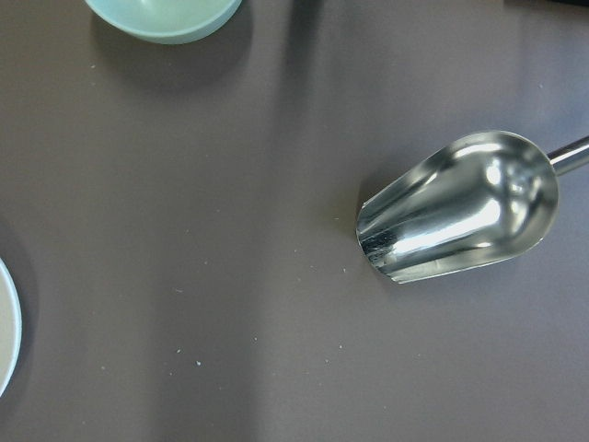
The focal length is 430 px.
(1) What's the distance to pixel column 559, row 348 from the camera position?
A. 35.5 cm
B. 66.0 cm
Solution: A. 35.5 cm
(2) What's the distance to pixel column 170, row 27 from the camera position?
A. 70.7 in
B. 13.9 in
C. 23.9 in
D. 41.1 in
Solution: B. 13.9 in
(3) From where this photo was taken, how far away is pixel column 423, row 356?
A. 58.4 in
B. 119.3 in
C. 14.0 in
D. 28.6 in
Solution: C. 14.0 in
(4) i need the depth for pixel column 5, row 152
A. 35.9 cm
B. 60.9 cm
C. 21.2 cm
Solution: A. 35.9 cm
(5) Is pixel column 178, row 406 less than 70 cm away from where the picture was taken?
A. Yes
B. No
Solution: A. Yes
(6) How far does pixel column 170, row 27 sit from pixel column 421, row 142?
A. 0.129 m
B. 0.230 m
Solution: B. 0.230 m
